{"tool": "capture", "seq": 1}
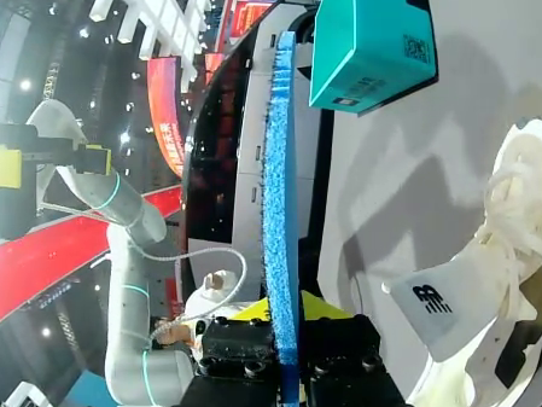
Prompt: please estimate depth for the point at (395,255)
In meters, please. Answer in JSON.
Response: {"value_m": 0.42}

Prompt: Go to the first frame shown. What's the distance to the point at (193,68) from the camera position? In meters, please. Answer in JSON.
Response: {"value_m": 4.74}

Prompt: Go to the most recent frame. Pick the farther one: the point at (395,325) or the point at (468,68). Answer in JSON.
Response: {"value": "point at (395,325)"}

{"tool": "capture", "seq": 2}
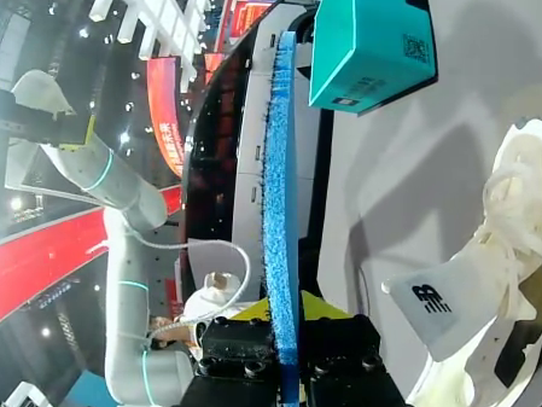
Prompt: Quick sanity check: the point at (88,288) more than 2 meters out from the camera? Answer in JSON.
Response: {"value": true}

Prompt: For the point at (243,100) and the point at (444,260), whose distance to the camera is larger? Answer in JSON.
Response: {"value": "point at (243,100)"}

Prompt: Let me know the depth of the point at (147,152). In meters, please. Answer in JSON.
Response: {"value_m": 4.76}

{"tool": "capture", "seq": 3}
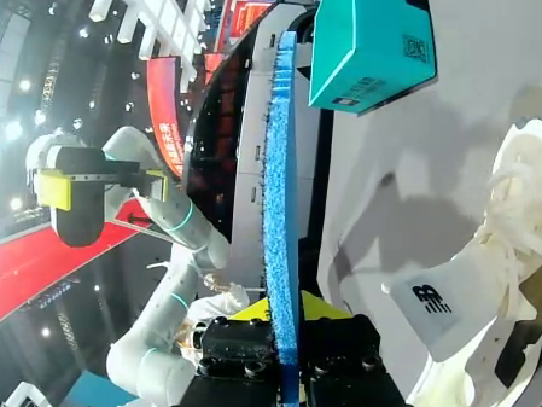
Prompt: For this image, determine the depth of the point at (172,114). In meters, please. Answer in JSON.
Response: {"value_m": 4.59}

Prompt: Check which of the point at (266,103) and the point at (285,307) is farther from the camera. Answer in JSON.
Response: {"value": "point at (266,103)"}

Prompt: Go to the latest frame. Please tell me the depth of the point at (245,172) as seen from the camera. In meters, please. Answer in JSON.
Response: {"value_m": 2.64}

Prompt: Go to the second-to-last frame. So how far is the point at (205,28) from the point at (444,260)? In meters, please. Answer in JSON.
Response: {"value_m": 6.19}

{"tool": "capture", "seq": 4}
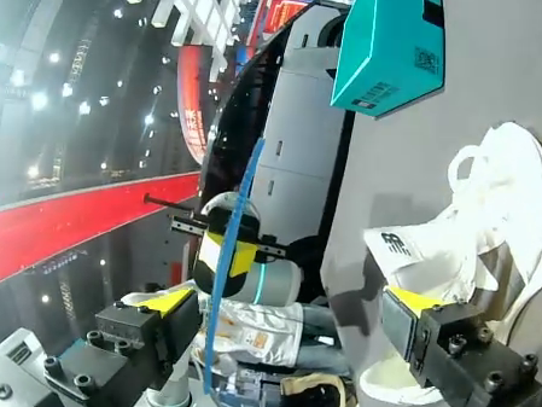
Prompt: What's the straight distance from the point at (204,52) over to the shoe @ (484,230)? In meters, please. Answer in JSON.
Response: {"value_m": 5.80}

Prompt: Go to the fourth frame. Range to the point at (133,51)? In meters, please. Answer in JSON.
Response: {"value_m": 4.12}

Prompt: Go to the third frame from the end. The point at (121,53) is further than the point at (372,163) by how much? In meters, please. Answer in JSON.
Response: {"value_m": 3.54}

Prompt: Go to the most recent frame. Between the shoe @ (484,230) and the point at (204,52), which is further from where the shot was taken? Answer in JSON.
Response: {"value": "point at (204,52)"}

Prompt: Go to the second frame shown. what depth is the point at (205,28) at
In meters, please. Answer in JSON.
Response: {"value_m": 4.66}

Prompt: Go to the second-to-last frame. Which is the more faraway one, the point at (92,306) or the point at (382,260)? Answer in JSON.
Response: {"value": "point at (92,306)"}

